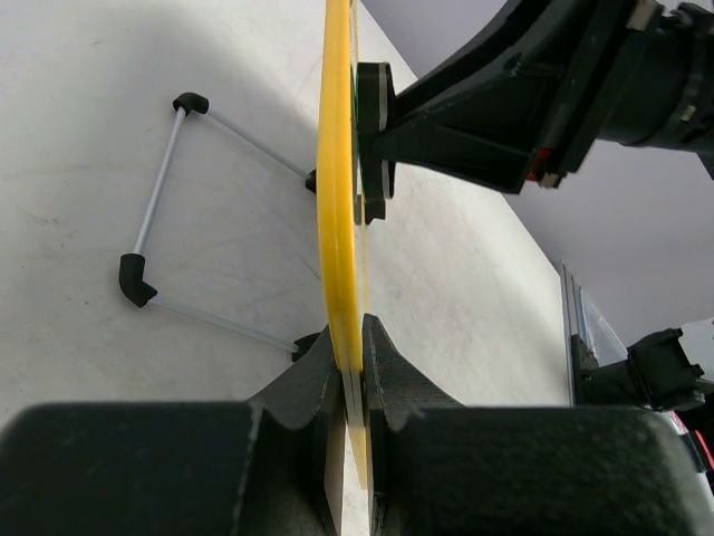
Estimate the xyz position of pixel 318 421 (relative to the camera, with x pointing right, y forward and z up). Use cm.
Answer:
(-0.6, 6.6, -2.2)

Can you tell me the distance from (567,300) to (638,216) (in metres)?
0.196

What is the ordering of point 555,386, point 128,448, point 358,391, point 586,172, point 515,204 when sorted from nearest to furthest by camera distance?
point 128,448
point 358,391
point 555,386
point 586,172
point 515,204

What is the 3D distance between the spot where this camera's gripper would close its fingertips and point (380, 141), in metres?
0.116

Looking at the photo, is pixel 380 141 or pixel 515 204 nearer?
pixel 380 141

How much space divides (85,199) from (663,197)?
0.830 meters

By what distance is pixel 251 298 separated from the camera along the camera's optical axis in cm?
26.0

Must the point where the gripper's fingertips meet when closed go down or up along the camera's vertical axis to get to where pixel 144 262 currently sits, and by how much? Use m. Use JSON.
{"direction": "up", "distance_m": 0.023}

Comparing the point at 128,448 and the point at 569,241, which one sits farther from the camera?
the point at 569,241

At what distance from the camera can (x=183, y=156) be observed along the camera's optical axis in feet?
0.885

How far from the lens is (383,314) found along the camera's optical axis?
34.7 cm

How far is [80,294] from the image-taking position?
7.56 inches

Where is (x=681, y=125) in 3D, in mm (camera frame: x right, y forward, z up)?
(149, 201, 69)

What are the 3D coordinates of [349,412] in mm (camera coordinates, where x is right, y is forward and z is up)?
(-3, 112, -35)

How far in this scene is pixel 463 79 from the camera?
210mm

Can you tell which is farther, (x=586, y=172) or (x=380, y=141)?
(x=586, y=172)

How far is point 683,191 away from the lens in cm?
71.4

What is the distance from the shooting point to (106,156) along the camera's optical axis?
0.755ft

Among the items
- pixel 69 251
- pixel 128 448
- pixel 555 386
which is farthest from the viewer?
pixel 555 386

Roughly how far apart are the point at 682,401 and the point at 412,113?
1.651 ft

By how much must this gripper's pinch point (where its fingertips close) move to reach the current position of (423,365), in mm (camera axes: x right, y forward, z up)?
(53, 206, -56)

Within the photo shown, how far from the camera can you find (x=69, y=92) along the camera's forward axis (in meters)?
0.231

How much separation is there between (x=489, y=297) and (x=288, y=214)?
291 mm

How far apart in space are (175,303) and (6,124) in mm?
111

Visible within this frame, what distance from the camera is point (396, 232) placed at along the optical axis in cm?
42.0

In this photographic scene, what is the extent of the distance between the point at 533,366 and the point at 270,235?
0.377m

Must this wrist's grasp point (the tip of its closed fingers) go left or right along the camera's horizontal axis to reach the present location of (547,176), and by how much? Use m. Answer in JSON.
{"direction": "right", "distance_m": 0.094}
